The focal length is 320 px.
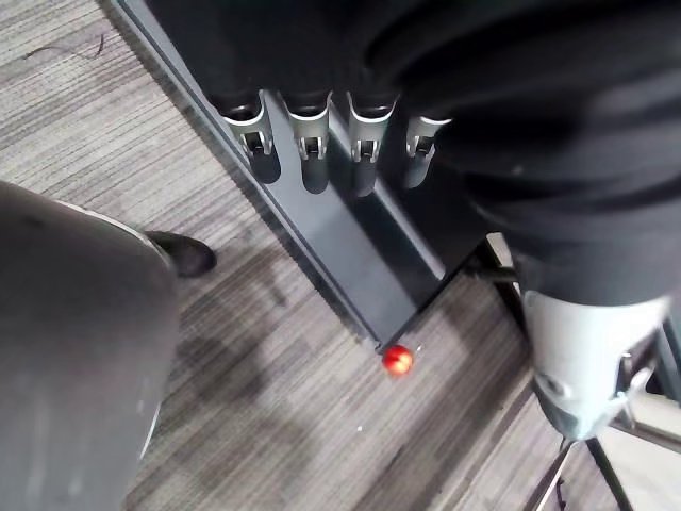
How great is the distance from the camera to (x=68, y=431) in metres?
0.13

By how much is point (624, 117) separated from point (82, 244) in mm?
212

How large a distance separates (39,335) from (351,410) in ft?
2.06

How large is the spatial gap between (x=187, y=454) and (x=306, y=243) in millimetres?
415

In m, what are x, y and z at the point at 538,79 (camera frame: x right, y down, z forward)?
(0.028, -0.028, 0.048)

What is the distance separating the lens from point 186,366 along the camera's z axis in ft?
1.80

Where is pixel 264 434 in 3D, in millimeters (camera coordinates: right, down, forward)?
(-161, 317, 605)

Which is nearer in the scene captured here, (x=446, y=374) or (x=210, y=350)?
(x=210, y=350)

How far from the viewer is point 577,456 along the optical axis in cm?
105.4

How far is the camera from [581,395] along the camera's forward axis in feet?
0.39

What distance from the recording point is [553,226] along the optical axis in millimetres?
68

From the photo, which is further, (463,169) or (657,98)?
(463,169)

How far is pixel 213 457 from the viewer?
567 mm

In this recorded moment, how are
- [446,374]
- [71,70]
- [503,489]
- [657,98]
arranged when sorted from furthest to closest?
1. [503,489]
2. [446,374]
3. [71,70]
4. [657,98]

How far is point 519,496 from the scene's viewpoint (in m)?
0.91

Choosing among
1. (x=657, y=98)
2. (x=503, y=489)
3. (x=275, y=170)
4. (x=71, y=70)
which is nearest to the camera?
(x=657, y=98)

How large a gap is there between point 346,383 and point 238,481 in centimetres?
25.6

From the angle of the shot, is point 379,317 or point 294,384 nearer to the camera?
point 379,317

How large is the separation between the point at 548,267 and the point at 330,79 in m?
0.07

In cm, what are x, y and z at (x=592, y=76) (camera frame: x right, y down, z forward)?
(3.4, -2.6, 4.5)

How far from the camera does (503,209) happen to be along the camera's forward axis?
2.83 inches

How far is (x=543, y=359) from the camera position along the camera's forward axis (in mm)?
113

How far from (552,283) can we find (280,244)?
1.852 feet
